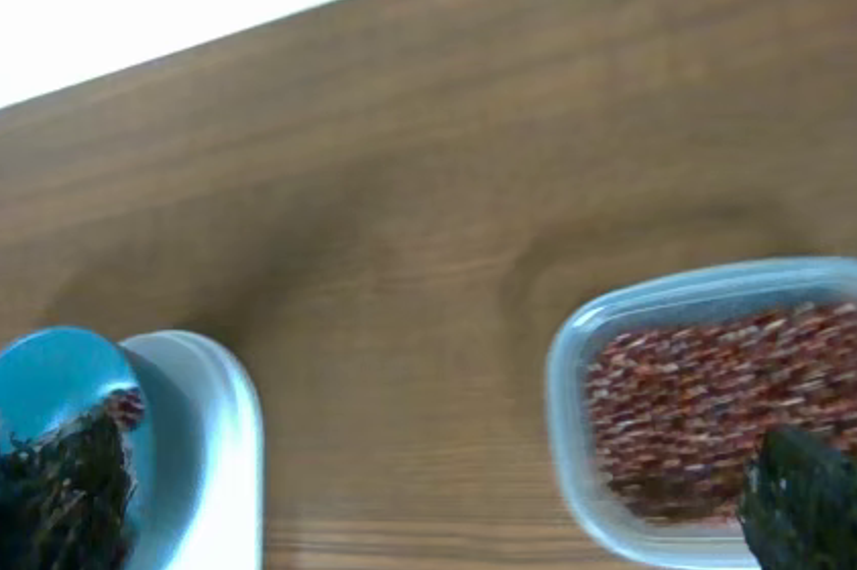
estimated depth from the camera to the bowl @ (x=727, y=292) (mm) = 295
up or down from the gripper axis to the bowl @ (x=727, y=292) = down
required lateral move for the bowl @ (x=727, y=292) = right
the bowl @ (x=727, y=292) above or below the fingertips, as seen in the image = above
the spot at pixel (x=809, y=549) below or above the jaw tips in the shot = below
